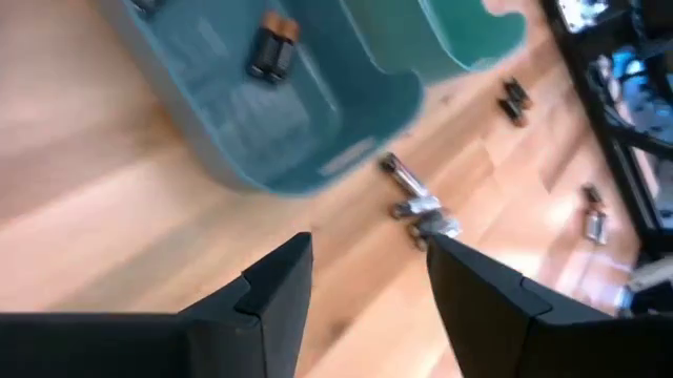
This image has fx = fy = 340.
Q1. How would the gripper need to translate, in its own coordinates, for its tips to touch the copper-tipped battery at (290, 26)? In meters, please. Leave out the unit. Count left and up and forward as positive.
A1. [0.046, 0.085, 0.174]

Q2. How would the gripper need to translate, in its own coordinates, for its tips to touch the darker teal bin at (281, 137)? In meters, please. Leave out the unit. Use signs: + is left and up and forward.
A2. [0.052, 0.010, 0.145]

Q3. how far do I still have to push forward to be even with the silvery-grey battery at (422, 205)
In meters, please. Leave out the unit.
A3. 0.180

Q4. how far left-right is the silvery-grey battery at (422, 205) relative to the hand
In meters, please. Leave out the unit. Use signs: + is left.
A4. -0.061

